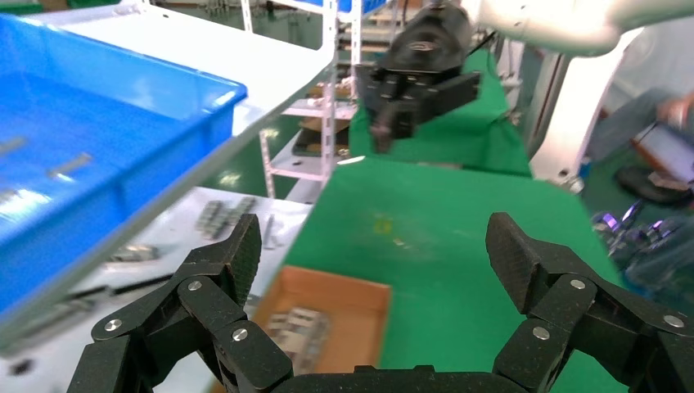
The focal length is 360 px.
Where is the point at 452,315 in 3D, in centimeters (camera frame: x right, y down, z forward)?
(16.5, 18.2, 56.2)

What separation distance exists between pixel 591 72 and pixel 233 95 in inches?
67.49

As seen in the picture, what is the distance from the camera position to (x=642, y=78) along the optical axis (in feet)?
8.92

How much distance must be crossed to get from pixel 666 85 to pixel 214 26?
3075 mm

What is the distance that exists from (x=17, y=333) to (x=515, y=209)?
0.82 m

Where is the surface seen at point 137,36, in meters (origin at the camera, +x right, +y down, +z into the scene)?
(-0.417, -0.327, 0.700)

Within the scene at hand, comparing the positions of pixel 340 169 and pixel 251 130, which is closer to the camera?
pixel 251 130

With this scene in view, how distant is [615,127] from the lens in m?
1.84

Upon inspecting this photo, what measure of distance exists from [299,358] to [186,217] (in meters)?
0.60

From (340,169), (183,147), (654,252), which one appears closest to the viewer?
(183,147)

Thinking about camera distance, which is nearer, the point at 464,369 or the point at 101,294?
the point at 464,369

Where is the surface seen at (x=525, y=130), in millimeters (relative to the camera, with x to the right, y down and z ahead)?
(951, -378, 1902)

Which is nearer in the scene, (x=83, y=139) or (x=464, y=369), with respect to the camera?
(x=83, y=139)

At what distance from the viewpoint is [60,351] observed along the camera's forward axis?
1.943 ft

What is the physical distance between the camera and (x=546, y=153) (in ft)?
5.93

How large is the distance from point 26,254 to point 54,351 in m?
0.51

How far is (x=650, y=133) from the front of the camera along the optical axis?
103.87 inches

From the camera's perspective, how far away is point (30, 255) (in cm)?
22.9

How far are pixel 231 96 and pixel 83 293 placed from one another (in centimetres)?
56.4

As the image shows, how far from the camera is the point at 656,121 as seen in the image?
69.32 inches

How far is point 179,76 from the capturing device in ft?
1.45

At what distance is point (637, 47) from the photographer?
2766mm

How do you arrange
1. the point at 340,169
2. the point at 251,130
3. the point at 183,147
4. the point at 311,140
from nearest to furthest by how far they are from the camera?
the point at 183,147 → the point at 251,130 → the point at 340,169 → the point at 311,140
